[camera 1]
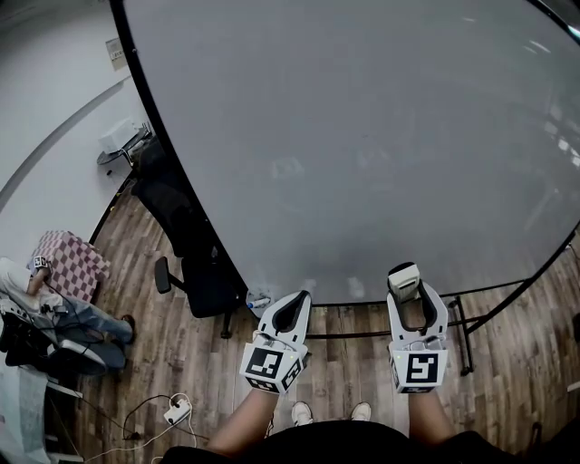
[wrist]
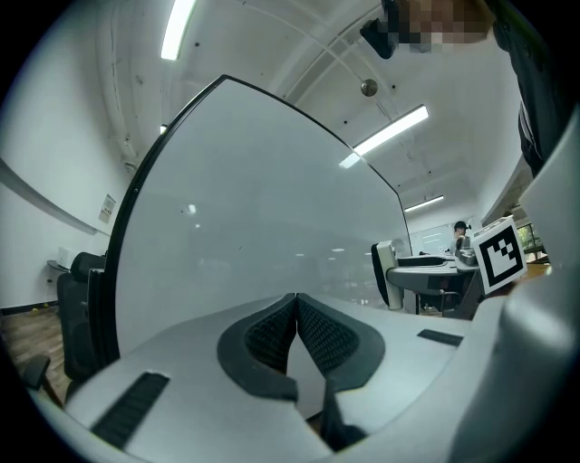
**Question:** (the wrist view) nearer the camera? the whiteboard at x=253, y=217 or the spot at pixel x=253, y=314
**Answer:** the spot at pixel x=253, y=314

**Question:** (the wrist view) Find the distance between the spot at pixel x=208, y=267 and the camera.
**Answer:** about 16.6 centimeters

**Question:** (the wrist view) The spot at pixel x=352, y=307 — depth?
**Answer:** about 7.8 centimeters

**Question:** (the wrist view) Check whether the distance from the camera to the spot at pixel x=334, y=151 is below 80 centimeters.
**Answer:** yes

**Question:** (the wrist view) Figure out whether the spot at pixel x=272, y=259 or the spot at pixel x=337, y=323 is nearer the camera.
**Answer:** the spot at pixel x=337, y=323

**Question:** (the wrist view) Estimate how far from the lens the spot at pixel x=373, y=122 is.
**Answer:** about 202.1 centimeters

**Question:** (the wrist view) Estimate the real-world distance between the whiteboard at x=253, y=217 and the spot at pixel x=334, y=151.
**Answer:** about 43.0 centimeters

